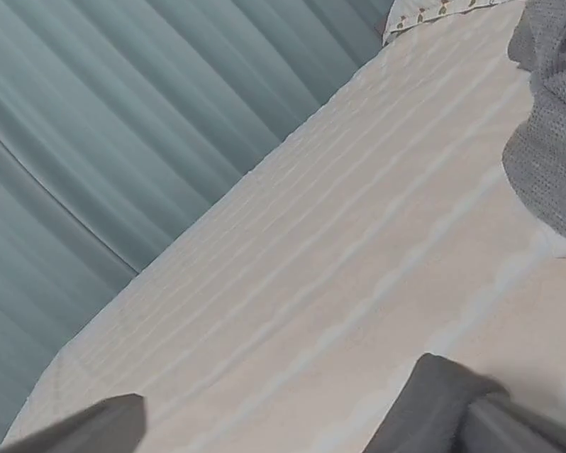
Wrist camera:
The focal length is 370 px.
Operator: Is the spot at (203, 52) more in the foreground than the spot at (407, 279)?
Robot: No
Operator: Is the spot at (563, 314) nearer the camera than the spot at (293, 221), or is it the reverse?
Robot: The spot at (563, 314)
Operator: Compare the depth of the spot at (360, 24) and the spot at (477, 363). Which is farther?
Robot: The spot at (360, 24)
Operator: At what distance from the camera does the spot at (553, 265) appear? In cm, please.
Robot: Approximately 16.8 cm
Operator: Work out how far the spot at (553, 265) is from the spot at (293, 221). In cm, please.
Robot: Approximately 34.9 cm
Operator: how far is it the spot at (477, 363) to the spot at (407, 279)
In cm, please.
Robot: Approximately 9.2 cm
